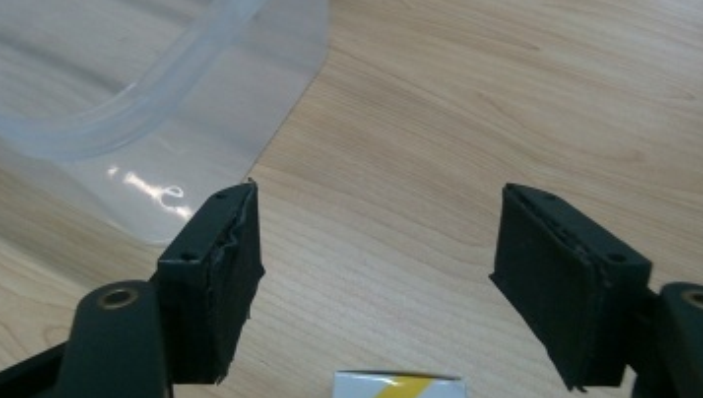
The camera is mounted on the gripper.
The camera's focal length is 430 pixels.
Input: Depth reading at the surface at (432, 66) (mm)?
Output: 275 millimetres
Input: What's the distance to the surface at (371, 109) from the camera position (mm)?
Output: 257 millimetres
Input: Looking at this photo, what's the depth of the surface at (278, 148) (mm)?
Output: 241 millimetres
